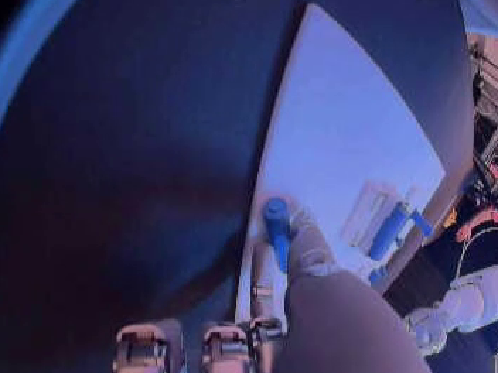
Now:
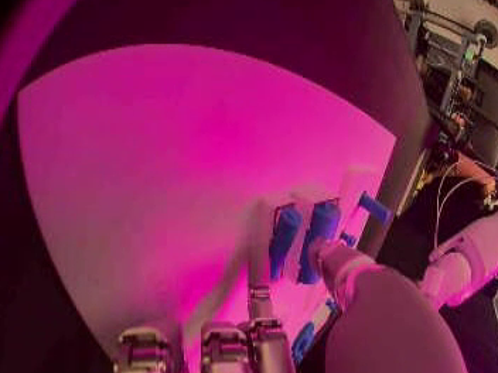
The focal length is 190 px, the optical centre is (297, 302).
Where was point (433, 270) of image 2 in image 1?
[452, 296]
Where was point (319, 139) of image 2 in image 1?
[406, 156]
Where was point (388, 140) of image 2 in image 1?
[438, 171]
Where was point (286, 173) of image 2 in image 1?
[385, 170]
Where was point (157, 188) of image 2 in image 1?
[337, 137]
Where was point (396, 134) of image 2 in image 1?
[445, 169]
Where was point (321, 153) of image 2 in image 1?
[404, 166]
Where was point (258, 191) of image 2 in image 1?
[370, 174]
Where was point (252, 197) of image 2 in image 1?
[367, 176]
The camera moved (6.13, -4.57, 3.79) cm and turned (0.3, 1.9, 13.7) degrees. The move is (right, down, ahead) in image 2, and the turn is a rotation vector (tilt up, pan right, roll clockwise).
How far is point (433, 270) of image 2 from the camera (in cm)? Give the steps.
Same point in image 1: (452, 296)
Lens distortion: too large to triangulate
Depth by eye ≈ 33.5 cm
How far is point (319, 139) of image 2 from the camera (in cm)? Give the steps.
Same point in image 1: (406, 156)
Lens distortion: too large to triangulate
Depth by eye ≈ 12.5 cm
